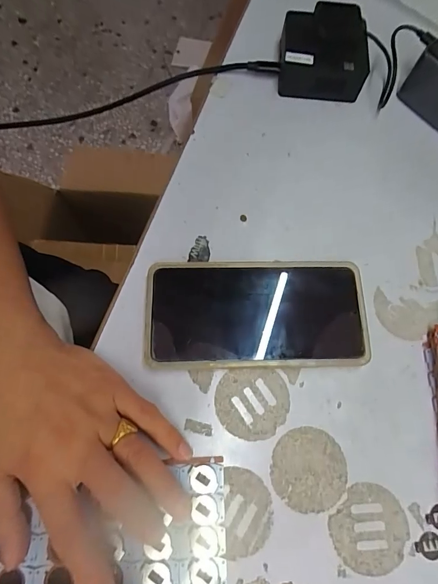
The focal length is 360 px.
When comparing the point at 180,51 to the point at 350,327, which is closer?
the point at 350,327

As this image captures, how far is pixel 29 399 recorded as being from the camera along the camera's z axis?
0.732 feet

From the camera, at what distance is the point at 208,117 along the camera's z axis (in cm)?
34.3

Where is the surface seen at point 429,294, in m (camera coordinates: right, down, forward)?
(0.175, 0.002, 0.303)

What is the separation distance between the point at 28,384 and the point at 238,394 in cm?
14.1

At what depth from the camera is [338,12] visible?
1.075ft

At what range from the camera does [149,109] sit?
131.7 cm

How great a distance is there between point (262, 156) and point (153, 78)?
1.306 meters

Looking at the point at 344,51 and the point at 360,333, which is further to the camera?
the point at 344,51

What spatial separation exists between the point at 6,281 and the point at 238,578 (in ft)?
0.842

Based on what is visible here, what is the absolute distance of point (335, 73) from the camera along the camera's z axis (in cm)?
33.3

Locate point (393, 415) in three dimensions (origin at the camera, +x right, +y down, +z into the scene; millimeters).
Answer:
(130, 92, 272)

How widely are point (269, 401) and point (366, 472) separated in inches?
3.25

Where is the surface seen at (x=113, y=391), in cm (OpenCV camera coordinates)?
(-7.1, 6.7, 24.7)

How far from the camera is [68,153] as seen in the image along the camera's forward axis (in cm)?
124.0

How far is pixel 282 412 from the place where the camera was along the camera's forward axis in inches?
10.57

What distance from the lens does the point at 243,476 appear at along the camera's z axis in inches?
9.99

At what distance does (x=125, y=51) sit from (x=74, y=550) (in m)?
1.654

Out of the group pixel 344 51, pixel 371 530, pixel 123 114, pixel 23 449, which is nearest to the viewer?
pixel 23 449

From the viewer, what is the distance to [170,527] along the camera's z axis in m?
0.237

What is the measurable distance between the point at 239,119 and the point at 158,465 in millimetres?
298

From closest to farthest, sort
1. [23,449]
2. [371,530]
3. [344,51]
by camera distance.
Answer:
[23,449], [371,530], [344,51]

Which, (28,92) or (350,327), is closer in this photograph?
(350,327)
